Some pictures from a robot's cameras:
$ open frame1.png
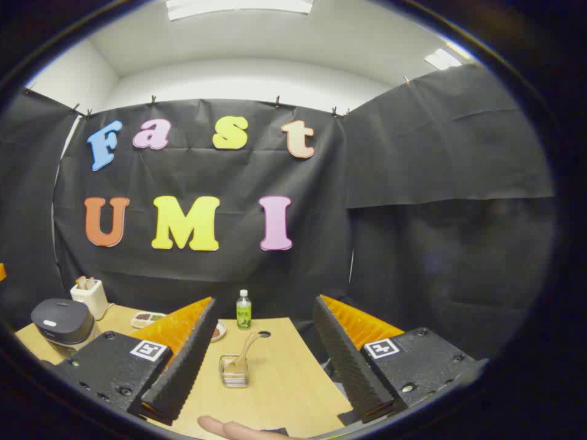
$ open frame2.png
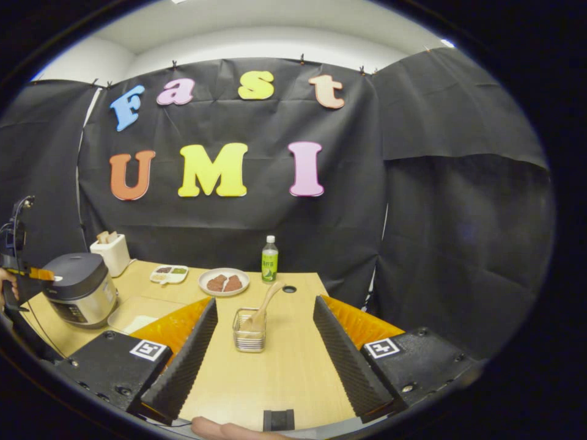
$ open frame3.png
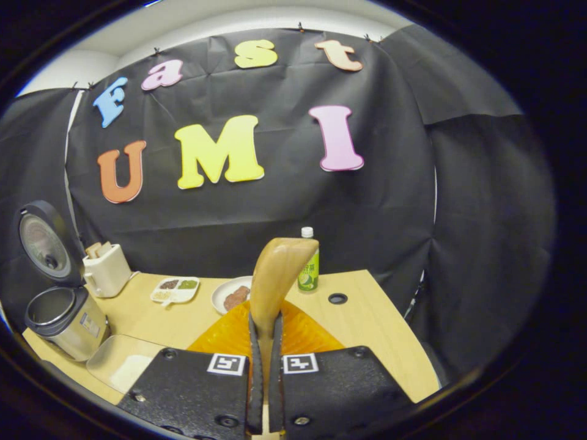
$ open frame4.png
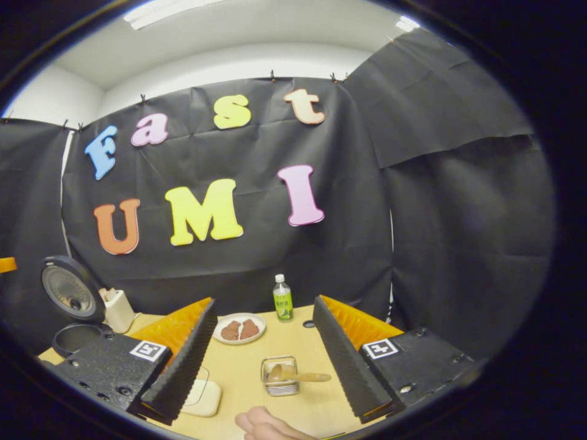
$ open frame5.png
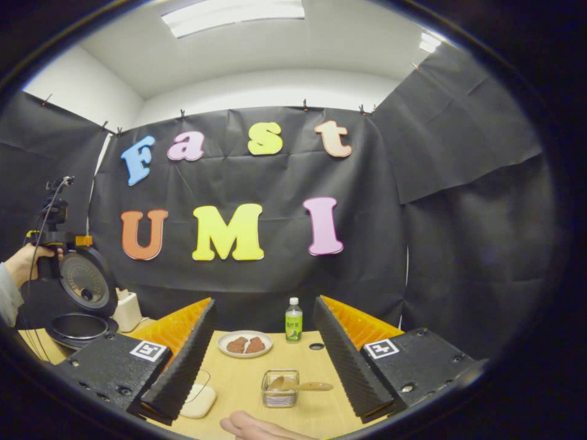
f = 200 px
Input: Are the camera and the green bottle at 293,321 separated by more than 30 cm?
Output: Yes
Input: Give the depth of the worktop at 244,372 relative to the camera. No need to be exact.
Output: About 39 cm from the camera.
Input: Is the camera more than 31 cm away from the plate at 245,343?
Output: Yes
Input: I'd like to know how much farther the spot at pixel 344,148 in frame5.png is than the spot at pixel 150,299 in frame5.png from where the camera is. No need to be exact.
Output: Just about 32 cm.
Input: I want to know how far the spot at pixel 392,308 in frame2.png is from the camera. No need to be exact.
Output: It's about 88 cm away.
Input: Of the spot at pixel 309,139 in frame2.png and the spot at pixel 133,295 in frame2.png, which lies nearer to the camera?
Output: The spot at pixel 133,295 in frame2.png, I think.
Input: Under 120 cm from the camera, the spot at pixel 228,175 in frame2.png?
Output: Yes
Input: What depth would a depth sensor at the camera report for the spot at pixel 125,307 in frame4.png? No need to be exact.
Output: It's roughly 53 cm from the lens.
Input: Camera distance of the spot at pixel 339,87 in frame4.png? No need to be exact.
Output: That's 97 cm.
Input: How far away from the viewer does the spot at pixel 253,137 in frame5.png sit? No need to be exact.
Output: About 104 cm from the camera.
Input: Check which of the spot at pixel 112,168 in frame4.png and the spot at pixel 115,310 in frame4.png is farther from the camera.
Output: I'd go with the spot at pixel 112,168 in frame4.png.
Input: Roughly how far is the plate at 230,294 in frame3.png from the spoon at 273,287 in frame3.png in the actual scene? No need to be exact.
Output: Best guess: 49 cm.
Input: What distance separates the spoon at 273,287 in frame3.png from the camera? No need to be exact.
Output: That's 10 cm.
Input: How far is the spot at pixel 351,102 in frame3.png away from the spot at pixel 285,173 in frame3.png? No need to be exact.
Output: Best guess: 48 cm.
